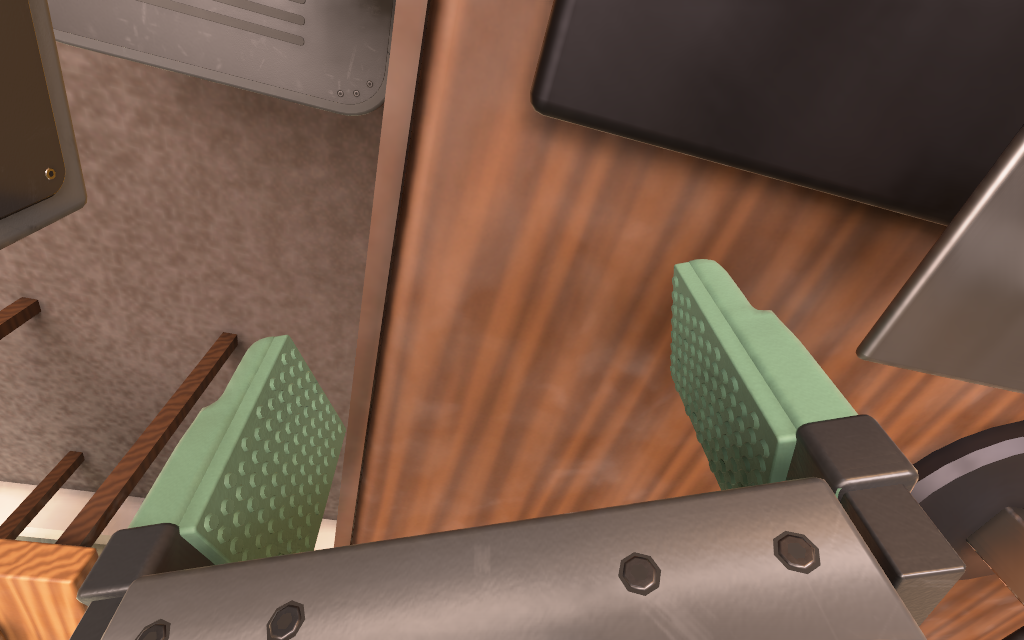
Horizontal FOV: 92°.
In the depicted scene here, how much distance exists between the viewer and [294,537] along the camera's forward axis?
0.110 meters

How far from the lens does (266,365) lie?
0.114m

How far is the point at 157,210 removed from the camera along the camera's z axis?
0.955m

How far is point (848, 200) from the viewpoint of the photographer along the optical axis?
0.683 feet

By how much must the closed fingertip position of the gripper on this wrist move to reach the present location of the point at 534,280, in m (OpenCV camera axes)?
(0.016, -0.027, 0.092)

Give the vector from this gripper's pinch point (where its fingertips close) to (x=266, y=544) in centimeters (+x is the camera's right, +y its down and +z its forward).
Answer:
(-4.4, 3.6, -3.1)

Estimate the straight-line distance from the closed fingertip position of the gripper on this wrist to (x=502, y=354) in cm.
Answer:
11.4

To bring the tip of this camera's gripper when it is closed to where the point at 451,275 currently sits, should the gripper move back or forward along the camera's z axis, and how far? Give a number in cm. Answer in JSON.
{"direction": "forward", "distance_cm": 8.8}

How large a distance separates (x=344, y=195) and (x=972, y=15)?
93.7 centimetres

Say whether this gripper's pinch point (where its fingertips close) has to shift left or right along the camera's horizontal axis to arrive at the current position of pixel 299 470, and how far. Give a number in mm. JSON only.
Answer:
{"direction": "left", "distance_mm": 45}

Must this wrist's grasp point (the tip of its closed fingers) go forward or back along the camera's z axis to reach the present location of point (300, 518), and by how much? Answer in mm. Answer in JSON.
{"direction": "back", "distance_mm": 17}

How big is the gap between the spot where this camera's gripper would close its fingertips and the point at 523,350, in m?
0.113

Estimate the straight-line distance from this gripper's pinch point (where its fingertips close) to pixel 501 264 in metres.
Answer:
0.093

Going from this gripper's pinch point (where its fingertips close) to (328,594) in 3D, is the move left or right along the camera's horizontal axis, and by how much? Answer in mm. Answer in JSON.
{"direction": "left", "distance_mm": 18}

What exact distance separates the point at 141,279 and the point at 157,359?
0.706 ft

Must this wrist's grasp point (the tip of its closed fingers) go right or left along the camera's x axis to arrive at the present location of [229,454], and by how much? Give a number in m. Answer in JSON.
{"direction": "left", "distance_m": 0.049}

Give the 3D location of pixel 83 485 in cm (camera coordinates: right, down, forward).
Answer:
(-119.0, 46.0, 136.6)

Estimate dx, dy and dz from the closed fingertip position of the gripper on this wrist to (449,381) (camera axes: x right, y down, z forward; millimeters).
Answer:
(-27, 22, 122)

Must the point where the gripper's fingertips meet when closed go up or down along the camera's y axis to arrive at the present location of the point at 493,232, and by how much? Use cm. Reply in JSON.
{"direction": "up", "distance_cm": 4.7}

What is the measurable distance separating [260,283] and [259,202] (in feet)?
0.603
